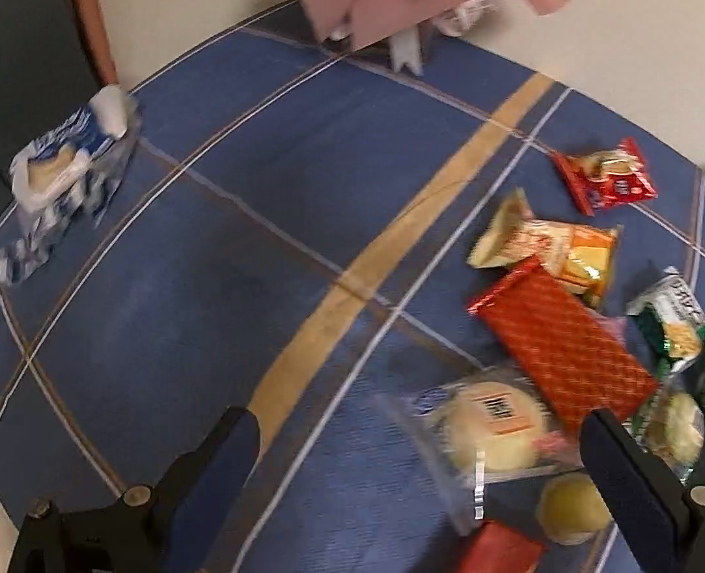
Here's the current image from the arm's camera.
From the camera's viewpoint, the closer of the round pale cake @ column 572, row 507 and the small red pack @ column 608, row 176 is the round pale cake.
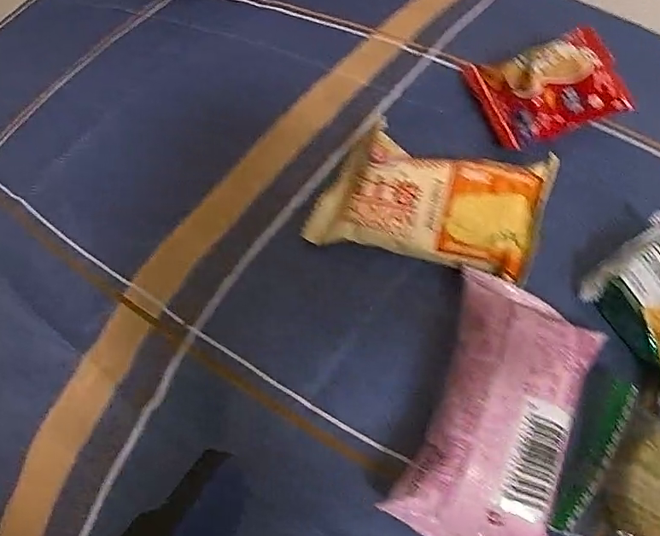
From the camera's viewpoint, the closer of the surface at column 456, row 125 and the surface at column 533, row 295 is the surface at column 533, row 295.
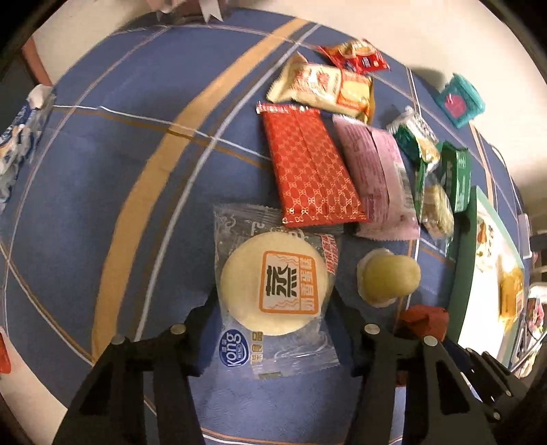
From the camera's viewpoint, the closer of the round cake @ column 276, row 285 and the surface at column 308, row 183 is the round cake @ column 276, row 285.
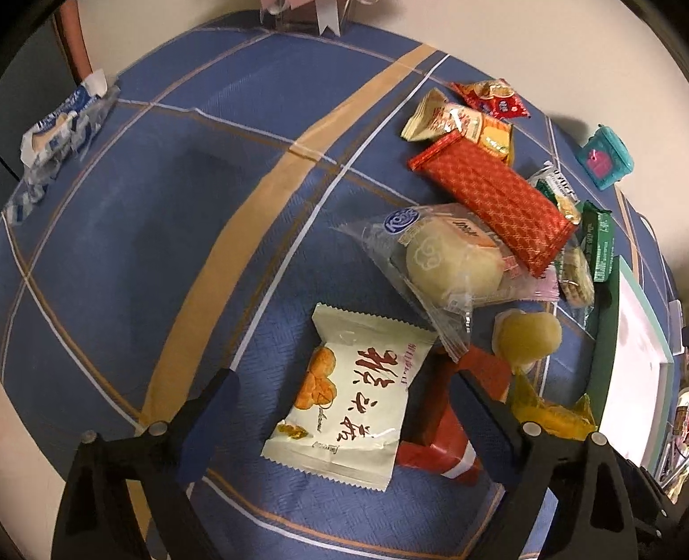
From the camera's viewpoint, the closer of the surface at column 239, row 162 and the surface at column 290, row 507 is the surface at column 290, row 507.
